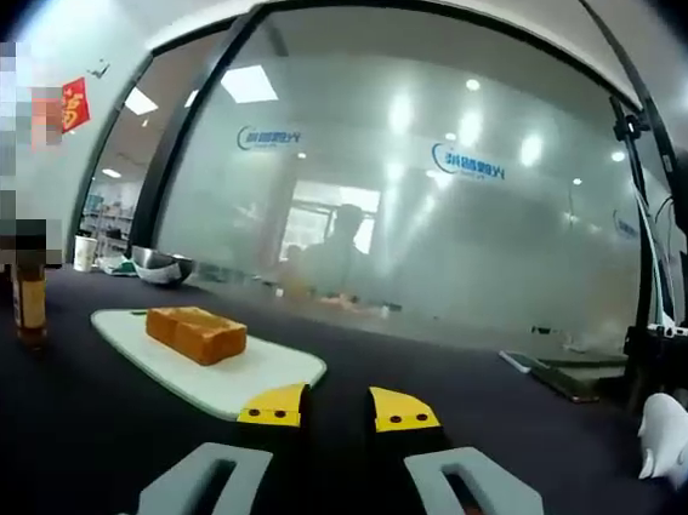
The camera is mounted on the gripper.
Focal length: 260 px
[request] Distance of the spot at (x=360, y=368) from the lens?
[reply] 32.8 cm.
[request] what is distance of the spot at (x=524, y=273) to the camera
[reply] 64.0 cm.
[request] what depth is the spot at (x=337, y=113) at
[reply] 76.3 cm.
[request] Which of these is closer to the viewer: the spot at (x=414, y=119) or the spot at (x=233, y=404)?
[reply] The spot at (x=233, y=404).
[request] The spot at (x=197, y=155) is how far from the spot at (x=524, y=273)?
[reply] 121.3 cm.
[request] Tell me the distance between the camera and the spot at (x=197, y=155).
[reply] 81.9 cm.
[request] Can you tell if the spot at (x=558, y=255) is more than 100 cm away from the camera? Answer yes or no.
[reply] No.
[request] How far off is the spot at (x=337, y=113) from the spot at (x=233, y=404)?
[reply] 85.1 cm.
